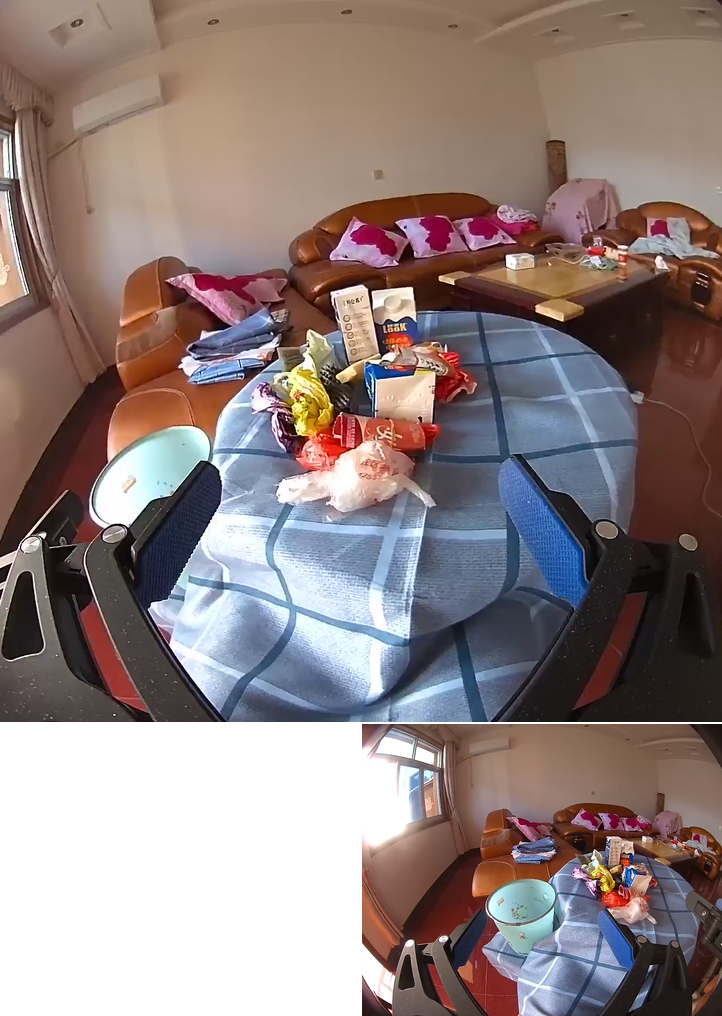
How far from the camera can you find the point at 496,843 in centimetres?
132.5

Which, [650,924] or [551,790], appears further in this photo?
[551,790]

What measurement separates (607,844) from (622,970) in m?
0.436

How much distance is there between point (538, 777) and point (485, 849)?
2.029 meters

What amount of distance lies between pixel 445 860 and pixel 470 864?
0.497 m

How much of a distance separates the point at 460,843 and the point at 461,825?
442 mm

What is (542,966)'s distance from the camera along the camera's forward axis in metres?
0.301

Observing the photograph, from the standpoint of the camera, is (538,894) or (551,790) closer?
(538,894)

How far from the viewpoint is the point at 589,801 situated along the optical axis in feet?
8.760

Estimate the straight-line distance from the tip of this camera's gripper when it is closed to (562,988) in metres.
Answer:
0.234

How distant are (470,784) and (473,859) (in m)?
1.558

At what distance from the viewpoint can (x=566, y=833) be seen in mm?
1976

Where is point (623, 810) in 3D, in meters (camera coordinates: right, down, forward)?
(1.848, -1.400, 2.524)

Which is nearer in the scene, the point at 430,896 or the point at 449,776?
the point at 430,896

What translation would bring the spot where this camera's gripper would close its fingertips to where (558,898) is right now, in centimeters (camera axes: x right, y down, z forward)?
(4.6, 4.3, 26.3)

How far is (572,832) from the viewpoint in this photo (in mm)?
1970

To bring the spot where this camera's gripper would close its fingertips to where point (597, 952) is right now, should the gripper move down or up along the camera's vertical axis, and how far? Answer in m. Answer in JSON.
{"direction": "down", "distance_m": 0.145}

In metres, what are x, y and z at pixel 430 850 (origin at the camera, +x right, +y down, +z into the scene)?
(-1.593, -0.306, 1.472)

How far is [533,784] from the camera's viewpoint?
93.96 inches

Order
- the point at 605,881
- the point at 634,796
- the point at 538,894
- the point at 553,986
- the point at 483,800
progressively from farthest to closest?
the point at 634,796 → the point at 483,800 → the point at 538,894 → the point at 605,881 → the point at 553,986

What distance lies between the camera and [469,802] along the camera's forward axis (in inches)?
89.92

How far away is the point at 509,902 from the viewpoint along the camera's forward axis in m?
0.517

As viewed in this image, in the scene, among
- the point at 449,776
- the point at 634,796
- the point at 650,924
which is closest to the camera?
the point at 650,924

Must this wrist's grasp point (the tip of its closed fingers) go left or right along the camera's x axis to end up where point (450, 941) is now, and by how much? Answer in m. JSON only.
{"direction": "left", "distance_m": 0.058}

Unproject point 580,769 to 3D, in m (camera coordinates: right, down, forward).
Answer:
(0.825, -2.193, 2.326)

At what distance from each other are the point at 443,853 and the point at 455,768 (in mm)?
1835

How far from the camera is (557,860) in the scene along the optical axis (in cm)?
115.1
